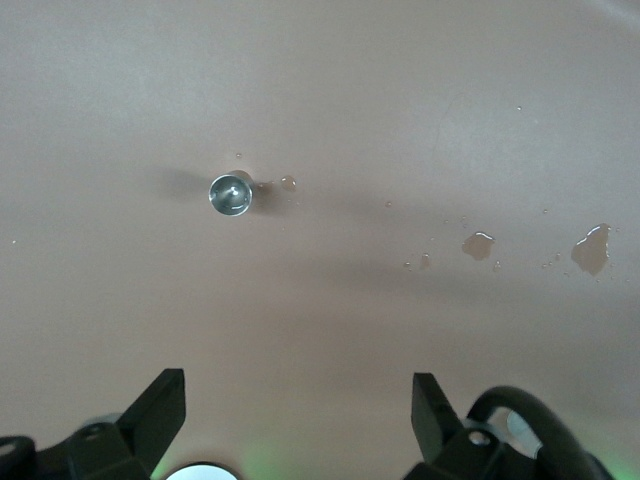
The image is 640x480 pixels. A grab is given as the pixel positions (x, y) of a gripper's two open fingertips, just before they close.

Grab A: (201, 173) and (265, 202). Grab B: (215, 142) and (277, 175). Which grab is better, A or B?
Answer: A

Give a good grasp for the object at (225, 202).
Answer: [[207, 176], [256, 207]]

